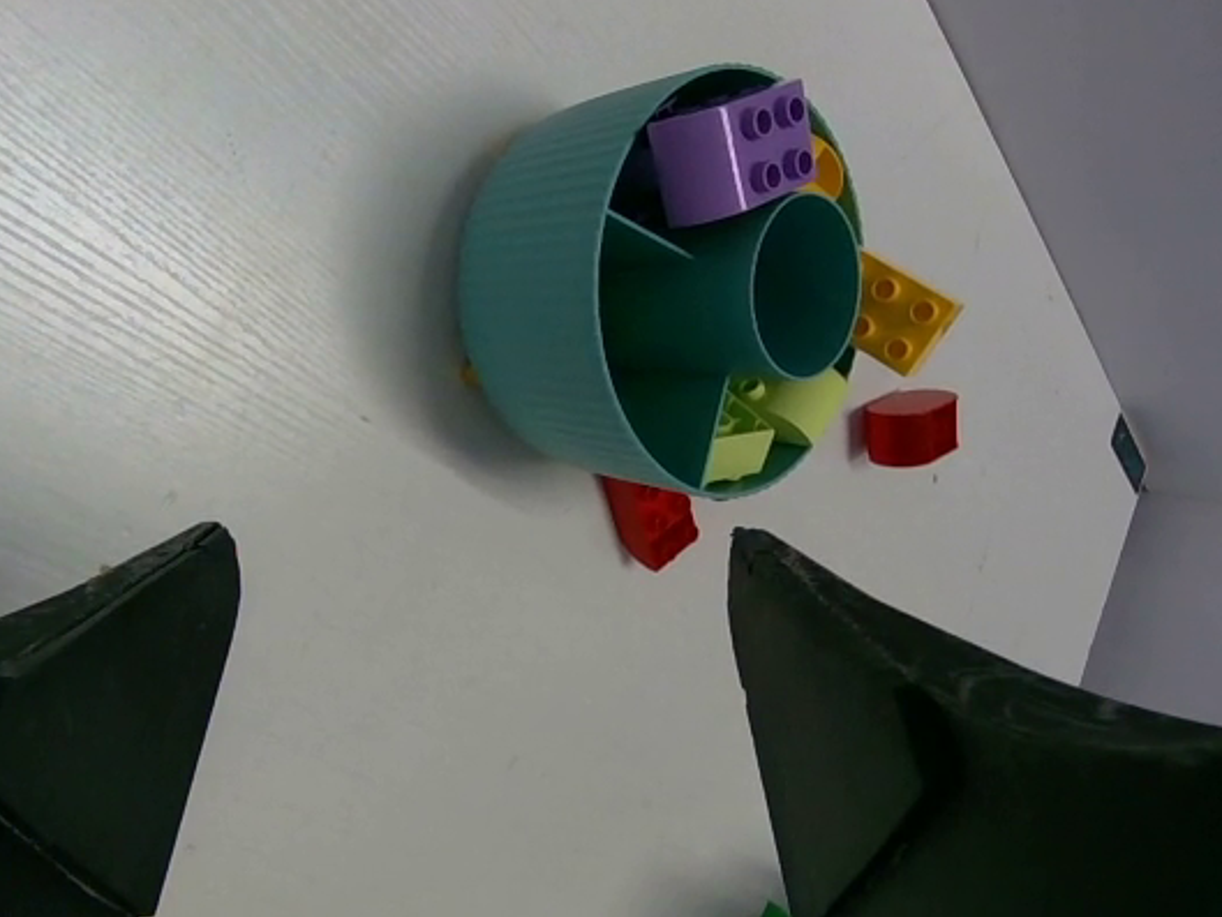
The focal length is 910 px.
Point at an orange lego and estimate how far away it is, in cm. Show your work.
Location: (906, 312)
Endpoints: (869, 357), (914, 279)
Apparent size = sqrt((914 - 869)^2 + (357 - 279)^2) = 90 px
Real size ≈ 3.2 cm
Depth = focal length * real size / apparent size = 910 * 3.2 / 90 = 32.4 cm
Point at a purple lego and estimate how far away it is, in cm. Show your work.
Location: (733, 151)
Endpoints: (721, 106), (752, 207)
Apparent size = sqrt((752 - 721)^2 + (207 - 106)^2) = 106 px
Real size ≈ 3.1 cm
Depth = focal length * real size / apparent size = 910 * 3.1 / 106 = 26.6 cm
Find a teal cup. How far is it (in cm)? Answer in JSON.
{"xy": [550, 273], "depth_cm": 28.6}
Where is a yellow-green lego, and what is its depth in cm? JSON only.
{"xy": [763, 426], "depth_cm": 33.6}
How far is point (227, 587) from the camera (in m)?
0.147
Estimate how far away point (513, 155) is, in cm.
32.5
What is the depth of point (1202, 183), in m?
0.569
